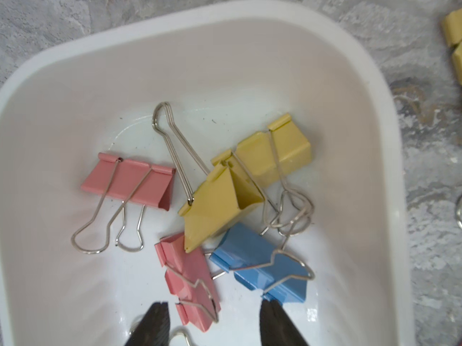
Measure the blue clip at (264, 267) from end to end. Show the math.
Real size ~ 5.6 cm
Opposite edges: (221, 241), (305, 293)
Apparent size = sqrt((305 - 221)**2 + (293 - 241)**2) = 99 px
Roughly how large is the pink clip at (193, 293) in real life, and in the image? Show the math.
Real size ~ 5.9 cm
Opposite edges: (173, 235), (206, 330)
Apparent size = sqrt((206 - 173)**2 + (330 - 235)**2) = 101 px
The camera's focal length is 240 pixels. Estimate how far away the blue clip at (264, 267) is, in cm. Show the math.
Distance = focal length * real size / apparent size = 240 * 5.6 / 99 = 13.6 cm
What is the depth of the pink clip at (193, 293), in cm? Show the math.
Distance = focal length * real size / apparent size = 240 * 5.9 / 101 = 14.0 cm
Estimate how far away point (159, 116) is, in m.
0.149
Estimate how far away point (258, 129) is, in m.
0.139
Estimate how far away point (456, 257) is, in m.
0.128
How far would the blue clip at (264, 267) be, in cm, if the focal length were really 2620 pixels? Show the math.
Distance = focal length * real size / apparent size = 2620 * 5.6 / 99 = 148.2 cm
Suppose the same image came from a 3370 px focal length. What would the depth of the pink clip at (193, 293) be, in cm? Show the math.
Distance = focal length * real size / apparent size = 3370 * 5.9 / 101 = 196.9 cm
